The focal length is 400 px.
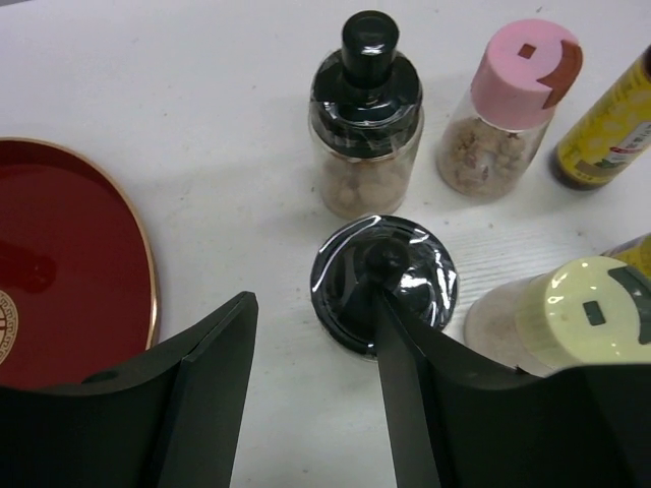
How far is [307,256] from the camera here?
288 millimetres

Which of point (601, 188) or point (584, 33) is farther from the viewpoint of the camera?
point (584, 33)

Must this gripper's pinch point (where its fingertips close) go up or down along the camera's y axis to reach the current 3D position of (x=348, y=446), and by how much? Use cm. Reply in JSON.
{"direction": "down", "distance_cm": 10.4}

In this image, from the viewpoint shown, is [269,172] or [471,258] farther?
[269,172]

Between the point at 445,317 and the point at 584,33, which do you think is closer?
the point at 445,317

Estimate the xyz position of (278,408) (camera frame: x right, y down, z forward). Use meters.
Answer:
(-0.032, 0.104, 0.257)

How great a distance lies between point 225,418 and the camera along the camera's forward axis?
0.338 ft

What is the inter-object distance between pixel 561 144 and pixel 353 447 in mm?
247

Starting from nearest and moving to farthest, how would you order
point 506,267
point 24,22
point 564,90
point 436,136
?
1. point 564,90
2. point 506,267
3. point 436,136
4. point 24,22

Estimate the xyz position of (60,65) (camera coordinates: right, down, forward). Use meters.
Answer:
(-0.248, -0.170, 0.368)

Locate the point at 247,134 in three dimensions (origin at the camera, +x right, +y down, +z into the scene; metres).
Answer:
(-0.065, -0.092, 0.325)

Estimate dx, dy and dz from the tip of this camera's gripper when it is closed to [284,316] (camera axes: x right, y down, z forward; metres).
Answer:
(-0.025, 0.028, 0.127)

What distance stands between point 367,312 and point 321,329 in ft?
0.391

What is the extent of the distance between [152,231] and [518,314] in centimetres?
25.7

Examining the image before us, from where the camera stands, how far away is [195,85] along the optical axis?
34.6 cm

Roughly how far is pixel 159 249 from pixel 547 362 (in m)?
0.261

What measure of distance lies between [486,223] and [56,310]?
0.318 m

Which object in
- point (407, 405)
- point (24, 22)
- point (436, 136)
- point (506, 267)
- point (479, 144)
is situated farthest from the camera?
point (24, 22)

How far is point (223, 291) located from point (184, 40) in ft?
0.794

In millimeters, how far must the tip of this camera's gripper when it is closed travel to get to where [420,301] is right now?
42

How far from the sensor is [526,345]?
0.596 feet

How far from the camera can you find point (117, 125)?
13.39 inches

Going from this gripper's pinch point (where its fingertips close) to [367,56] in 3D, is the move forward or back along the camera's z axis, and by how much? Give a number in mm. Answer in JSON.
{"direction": "forward", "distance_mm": 21}

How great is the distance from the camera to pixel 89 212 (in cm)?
31.1

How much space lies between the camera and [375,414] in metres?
0.251

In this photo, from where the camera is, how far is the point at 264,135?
323 mm

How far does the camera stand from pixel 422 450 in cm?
7.1
